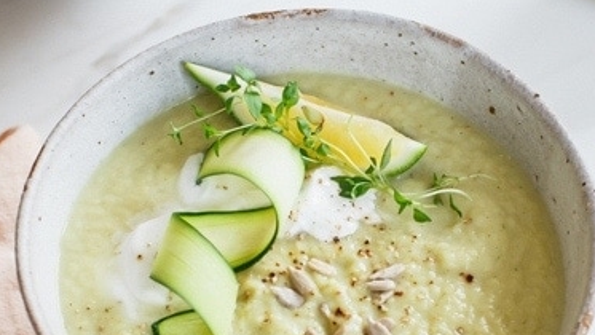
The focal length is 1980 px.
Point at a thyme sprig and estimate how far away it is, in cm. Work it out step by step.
Position in the image: (318, 147)
Endpoints: (197, 106), (461, 211)
Apparent span = √((461 - 197)² + (211 - 106)²) = 284 px
Real span ≈ 8.3 cm
Distance from the camera = focal length × real span / apparent span = 1980 × 8.3 / 284 = 57.9 cm
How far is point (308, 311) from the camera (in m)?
0.550
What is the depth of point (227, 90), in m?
0.580
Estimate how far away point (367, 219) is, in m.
0.570
